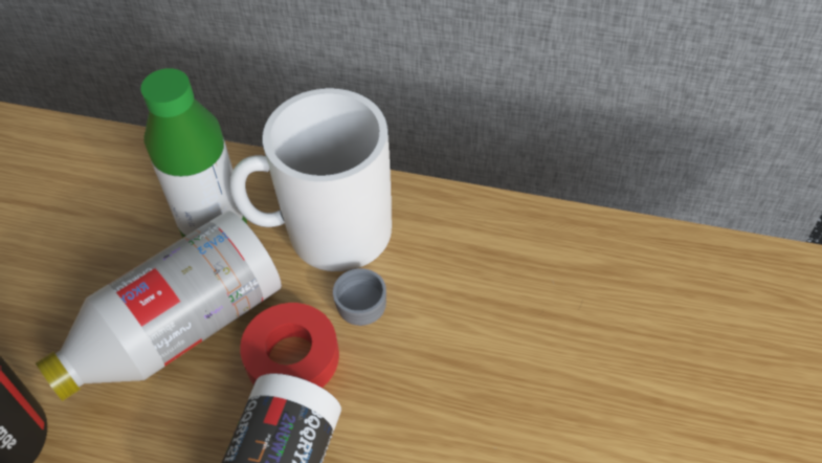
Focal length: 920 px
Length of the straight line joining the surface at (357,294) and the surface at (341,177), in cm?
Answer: 11 cm
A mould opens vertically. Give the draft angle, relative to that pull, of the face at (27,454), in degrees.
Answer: 1°
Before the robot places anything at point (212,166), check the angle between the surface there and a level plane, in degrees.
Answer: 89°
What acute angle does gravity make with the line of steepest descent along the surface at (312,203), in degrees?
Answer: 1°
